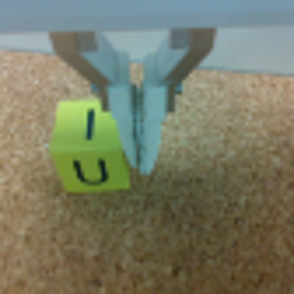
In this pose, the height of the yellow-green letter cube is 4.0 cm.
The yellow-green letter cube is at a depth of 16.5 cm.
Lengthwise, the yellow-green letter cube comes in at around 4.6 cm.
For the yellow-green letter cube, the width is 3.2 cm.
